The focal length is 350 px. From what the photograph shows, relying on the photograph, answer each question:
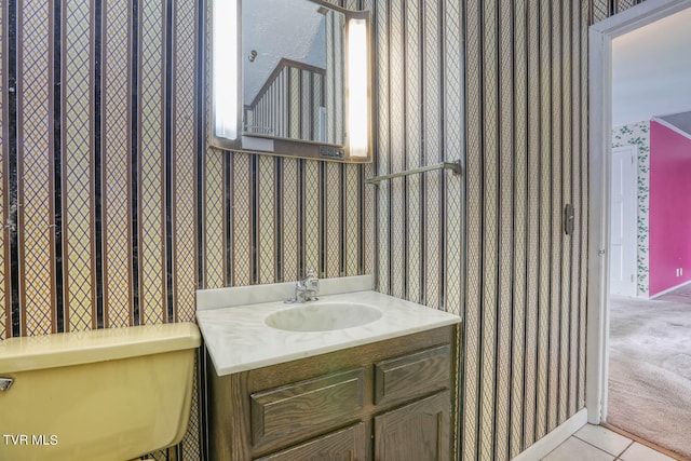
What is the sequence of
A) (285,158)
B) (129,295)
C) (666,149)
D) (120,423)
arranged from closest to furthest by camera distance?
1. (120,423)
2. (129,295)
3. (285,158)
4. (666,149)

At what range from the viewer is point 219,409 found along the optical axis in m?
0.86

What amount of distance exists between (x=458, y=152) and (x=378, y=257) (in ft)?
1.97

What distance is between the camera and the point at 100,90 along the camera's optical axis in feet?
3.65

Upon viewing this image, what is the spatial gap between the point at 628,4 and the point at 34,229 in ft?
8.42

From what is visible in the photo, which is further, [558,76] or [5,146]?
[558,76]

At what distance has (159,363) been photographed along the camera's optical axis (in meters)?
1.00

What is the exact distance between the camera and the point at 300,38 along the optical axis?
1443 millimetres

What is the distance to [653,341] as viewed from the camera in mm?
2850

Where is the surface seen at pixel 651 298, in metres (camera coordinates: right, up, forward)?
(3.92, -0.87, 4.43)

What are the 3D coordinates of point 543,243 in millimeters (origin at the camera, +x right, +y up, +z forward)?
(876, -57, 1530)

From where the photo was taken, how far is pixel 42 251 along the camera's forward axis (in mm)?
1038

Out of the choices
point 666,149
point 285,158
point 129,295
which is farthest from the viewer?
point 666,149

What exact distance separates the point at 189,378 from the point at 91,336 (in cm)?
31

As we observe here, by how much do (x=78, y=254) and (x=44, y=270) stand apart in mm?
93

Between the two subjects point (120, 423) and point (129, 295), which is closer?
point (120, 423)

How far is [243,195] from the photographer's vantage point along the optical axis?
1.33 m

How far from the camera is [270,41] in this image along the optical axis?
138cm

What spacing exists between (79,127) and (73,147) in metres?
0.06

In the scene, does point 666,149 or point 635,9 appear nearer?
point 635,9

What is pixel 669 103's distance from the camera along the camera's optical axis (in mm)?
3885

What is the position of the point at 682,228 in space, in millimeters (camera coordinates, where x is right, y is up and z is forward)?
(4949, 32, 5074)

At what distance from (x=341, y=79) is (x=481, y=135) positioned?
0.66 meters
